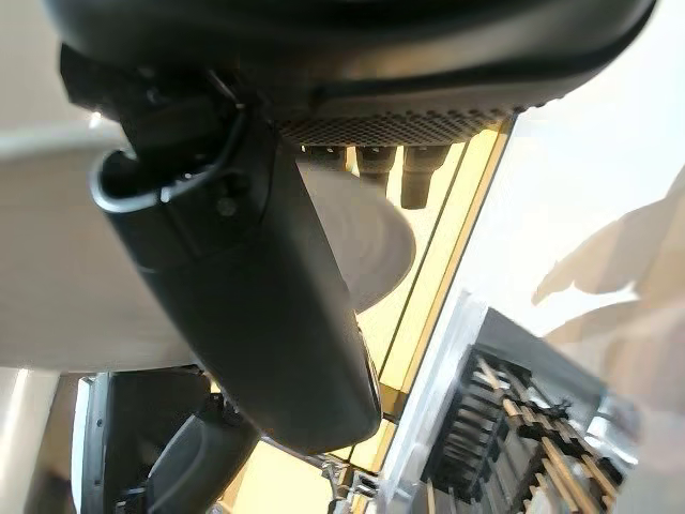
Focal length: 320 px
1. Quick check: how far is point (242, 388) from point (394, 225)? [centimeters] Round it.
8 centimeters
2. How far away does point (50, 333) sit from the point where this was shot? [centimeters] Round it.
12 centimeters
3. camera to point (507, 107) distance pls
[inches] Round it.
2 inches
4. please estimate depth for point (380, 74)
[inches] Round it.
2 inches
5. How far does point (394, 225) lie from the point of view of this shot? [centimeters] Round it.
13 centimeters
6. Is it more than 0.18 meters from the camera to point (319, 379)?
Nope
